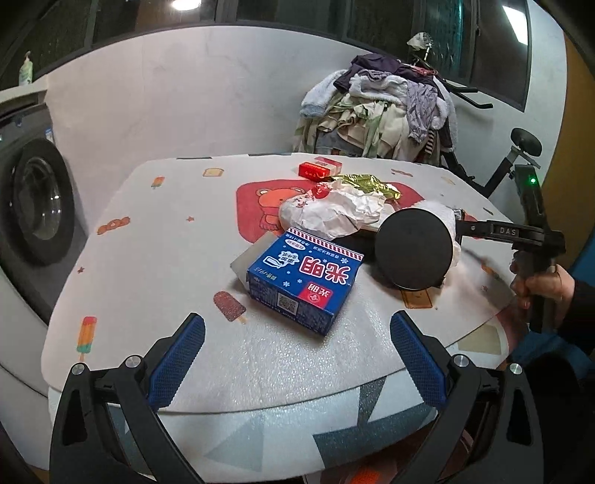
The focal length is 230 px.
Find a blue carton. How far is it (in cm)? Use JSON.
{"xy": [304, 279], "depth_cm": 19.2}
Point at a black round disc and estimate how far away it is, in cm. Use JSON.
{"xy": [412, 253], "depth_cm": 22.5}
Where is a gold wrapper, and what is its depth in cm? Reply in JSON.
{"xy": [367, 184], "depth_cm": 38.1}
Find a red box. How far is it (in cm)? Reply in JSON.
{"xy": [315, 169], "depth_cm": 41.8}
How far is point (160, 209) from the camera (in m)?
0.314
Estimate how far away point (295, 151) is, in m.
1.166
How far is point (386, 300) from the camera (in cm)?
22.8
